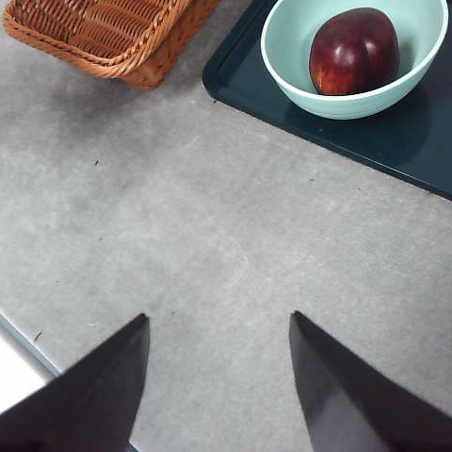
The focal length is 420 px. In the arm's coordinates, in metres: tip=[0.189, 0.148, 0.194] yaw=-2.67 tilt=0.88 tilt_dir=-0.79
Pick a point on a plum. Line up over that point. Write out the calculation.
Plum: at (353, 52)
Where the gripper would land: (311, 385)
Error right in the image ≈ 0.056 m
Error up in the image ≈ 0.197 m
Image right, in the arm's axes = (cos(yaw), sin(yaw)) = (cos(-2.67), sin(-2.67)) = (-0.891, -0.454)
Image up, in the arm's axes = (-sin(yaw), cos(yaw)) = (0.454, -0.891)
Move = error right · image right + error up · image up = 0.056 · (-0.891, -0.454) + 0.197 · (0.454, -0.891) = (0.040, -0.201) m
Goal = tip + move = (0.189, 0.148) + (0.040, -0.201) = (0.229, -0.053) m
Distance to move = √(0.040² + (-0.201)²) = 0.205 m
Lined up already (within 0.02 m)? 0.205 ≥ 0.02, so no
